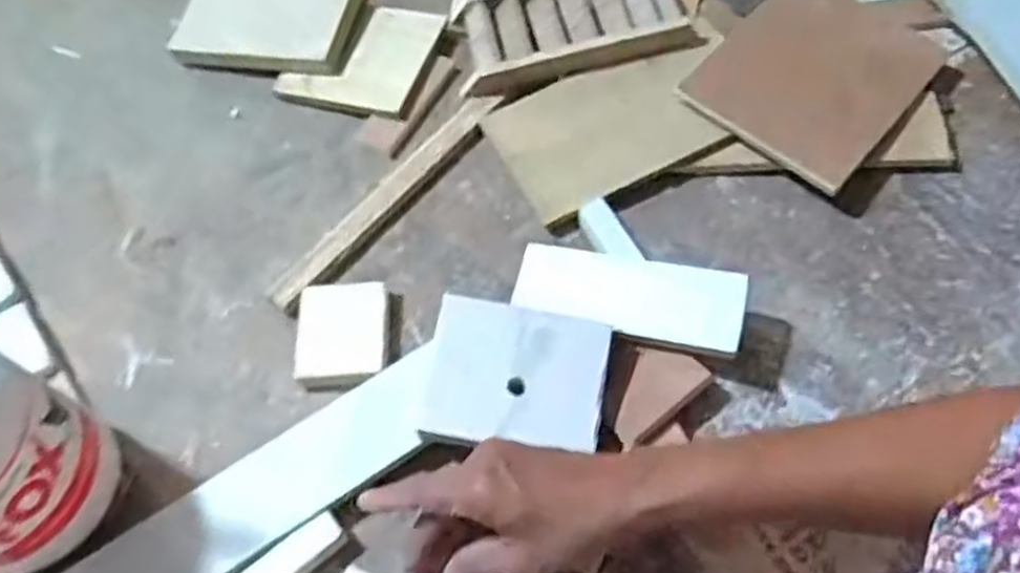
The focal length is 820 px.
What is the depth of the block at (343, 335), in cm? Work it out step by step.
Endpoints: (343, 283), (343, 388)
Physical size ≈ 6.6 cm
Size in pixels = 388 - 283 = 105 px
Depth = focal length * physical size / size in pixels = 820 * 6.6 / 105 = 51.5 cm
